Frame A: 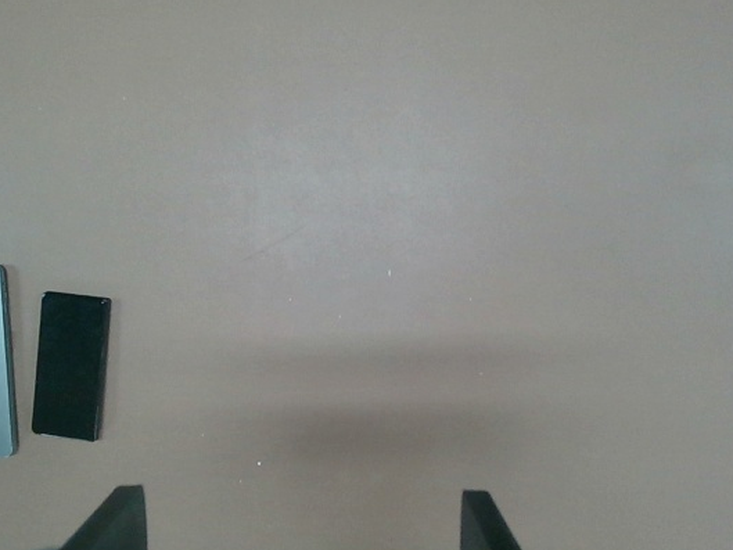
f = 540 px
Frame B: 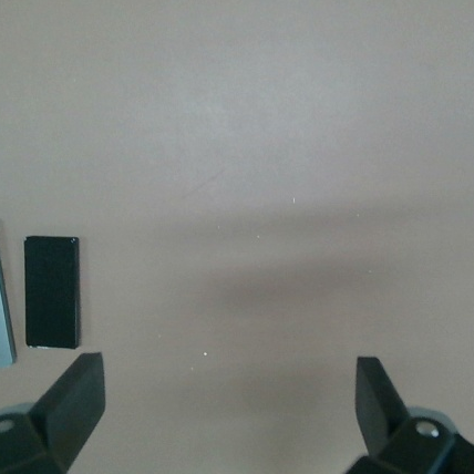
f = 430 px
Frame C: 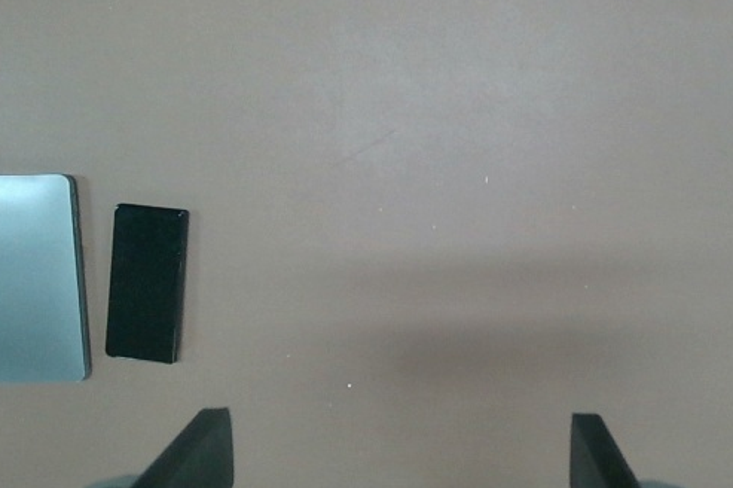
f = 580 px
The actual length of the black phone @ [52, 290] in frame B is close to 15.8 centimetres.
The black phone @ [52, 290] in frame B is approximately 7.6 centimetres in width.
